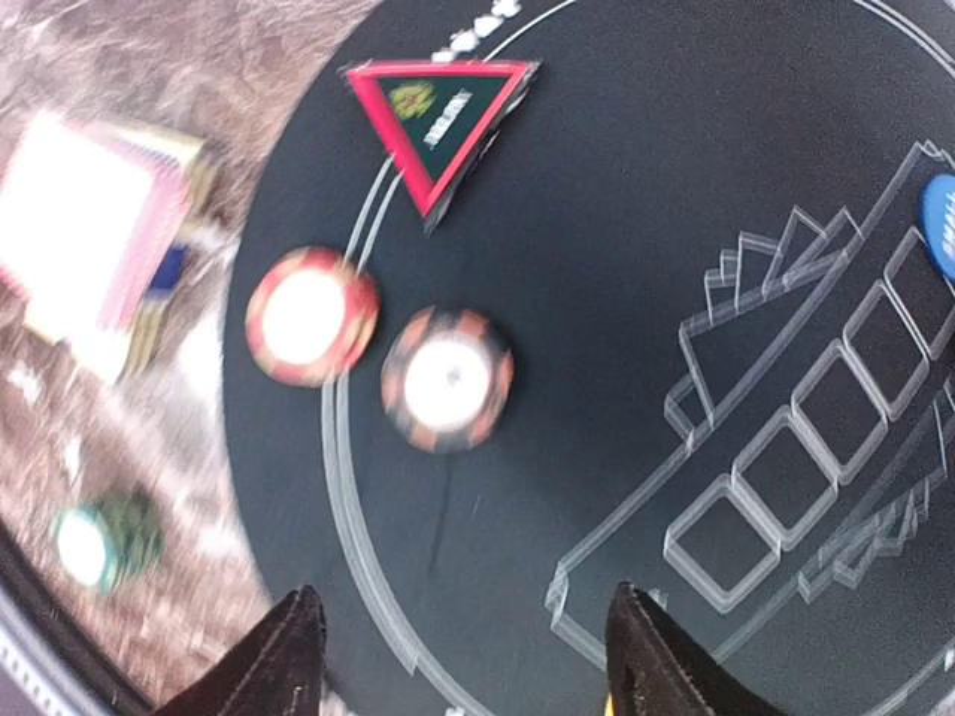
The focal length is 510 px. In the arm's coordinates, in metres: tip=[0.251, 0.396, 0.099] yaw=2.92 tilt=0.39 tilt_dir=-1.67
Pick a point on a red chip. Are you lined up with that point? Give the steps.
Red chip: pixel (314, 309)
Where the gripper would land: (477, 494)
Offset right in the picture ≈ -0.054 m
Offset up in the picture ≈ 0.065 m
Picture right, in the arm's axes = (cos(yaw), sin(yaw)) = (cos(2.92), sin(2.92)) = (-0.976, 0.220)
Picture up, in the arm's axes = (-sin(yaw), cos(yaw)) = (-0.220, -0.976)
Move = offset right × picture right + offset up × picture up = -0.054 × (-0.976, 0.220) + 0.065 × (-0.220, -0.976) = (0.038, -0.075) m
New position = tip + move = (0.251, 0.396) + (0.038, -0.075) = (0.289, 0.321) m
Distance to move = √(0.038² + (-0.075)²) = 0.084 m
Lined up (within 0.02 m)? 0.084 ≥ 0.02, so no
